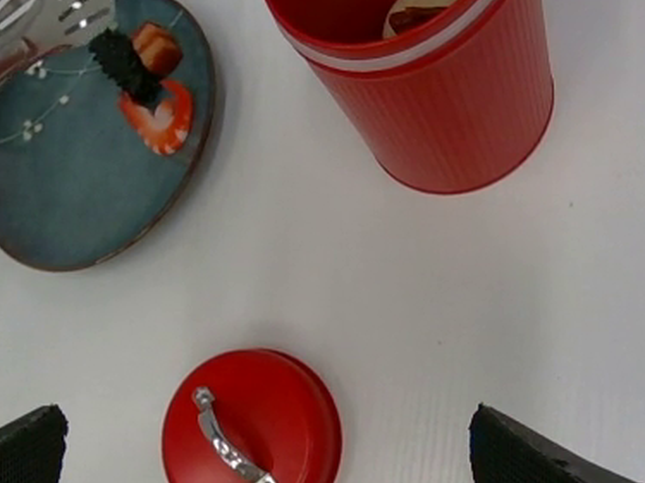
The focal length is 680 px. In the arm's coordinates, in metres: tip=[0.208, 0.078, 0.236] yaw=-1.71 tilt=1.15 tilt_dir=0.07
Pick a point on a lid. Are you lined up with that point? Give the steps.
Lid: at (253, 420)
Going straight down, the gripper lands at: (447, 455)
Gap right in the image ≈ -0.102 m
Gap up in the image ≈ 0.020 m
Image right, in the arm's axes = (cos(yaw), sin(yaw)) = (cos(-1.71), sin(-1.71)) = (-0.139, -0.990)
Image up, in the arm's axes = (-sin(yaw), cos(yaw)) = (0.990, -0.139)
Move = gap right × image right + gap up × image up = -0.102 × (-0.139, -0.990) + 0.020 × (0.990, -0.139) = (0.034, 0.098) m
Target = tip + move = (0.208, 0.078) + (0.034, 0.098) = (0.242, 0.176) m
Length of the move = √(0.034² + 0.098²) = 0.104 m
Lined up (within 0.02 m)? 0.104 ≥ 0.02, so no
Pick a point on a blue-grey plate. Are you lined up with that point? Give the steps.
Blue-grey plate: at (69, 188)
Going straight down, the gripper lands at: (447, 455)
Gap right in the image ≈ -0.258 m
Gap up in the image ≈ 0.193 m
Image right, in the arm's axes = (cos(yaw), sin(yaw)) = (cos(-1.71), sin(-1.71)) = (-0.139, -0.990)
Image up, in the arm's axes = (-sin(yaw), cos(yaw)) = (0.990, -0.139)
Move = gap right × image right + gap up × image up = -0.258 × (-0.139, -0.990) + 0.193 × (0.990, -0.139) = (0.227, 0.229) m
Target = tip + move = (0.208, 0.078) + (0.227, 0.229) = (0.435, 0.307) m
Length of the move = √(0.227² + 0.229²) = 0.322 m
Lined up (within 0.02 m)? 0.322 ≥ 0.02, so no
